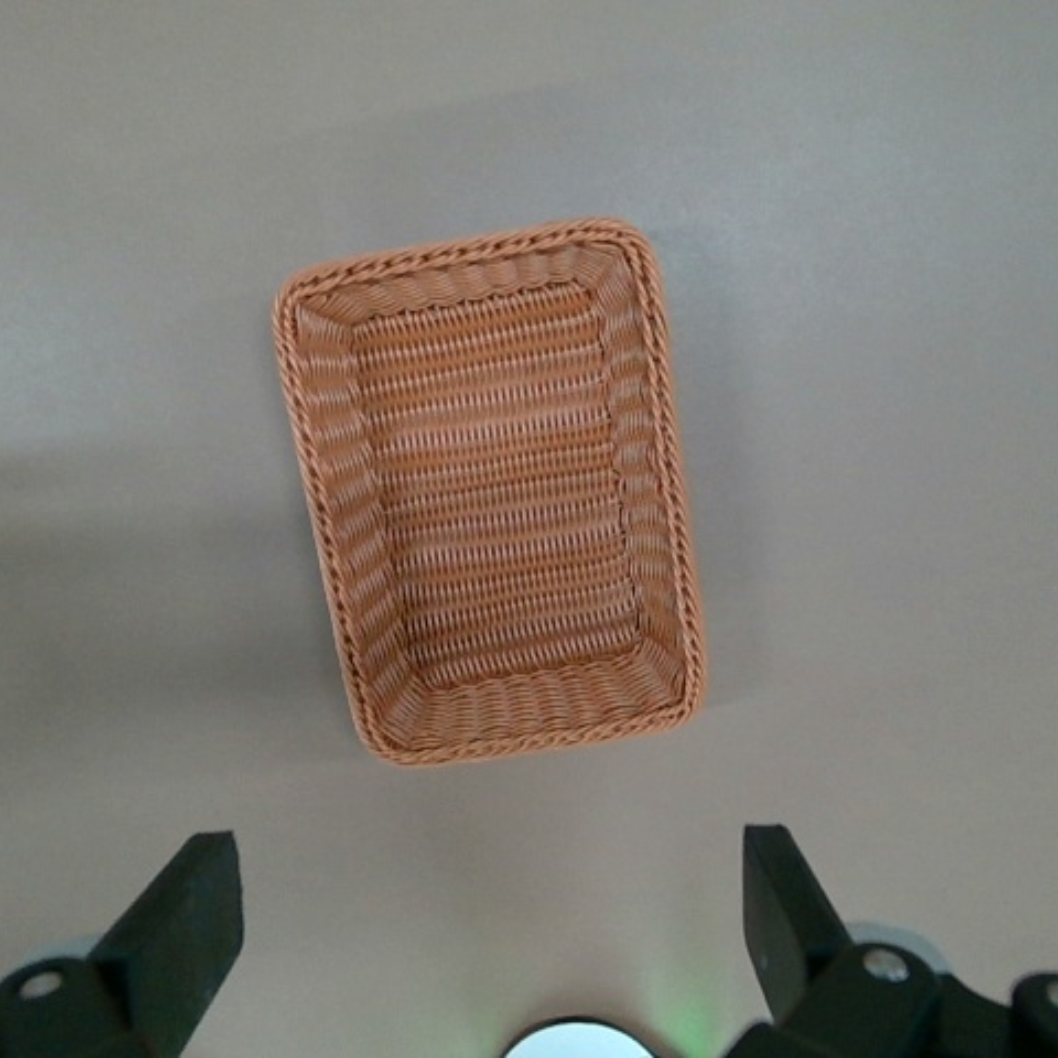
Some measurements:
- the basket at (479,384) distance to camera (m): 0.593
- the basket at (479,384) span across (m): 0.238
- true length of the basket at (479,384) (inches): 13.3
